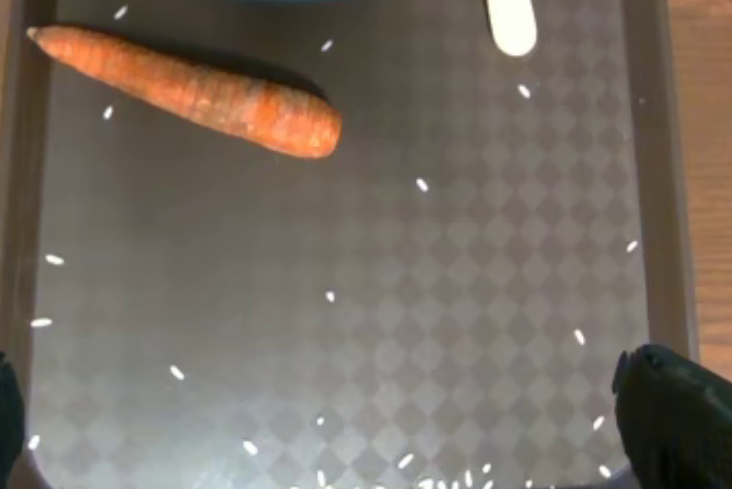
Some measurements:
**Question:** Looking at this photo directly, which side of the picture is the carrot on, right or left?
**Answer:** left

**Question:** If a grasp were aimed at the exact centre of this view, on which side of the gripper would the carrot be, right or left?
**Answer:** left

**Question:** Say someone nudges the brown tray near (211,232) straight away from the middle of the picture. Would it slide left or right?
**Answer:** left

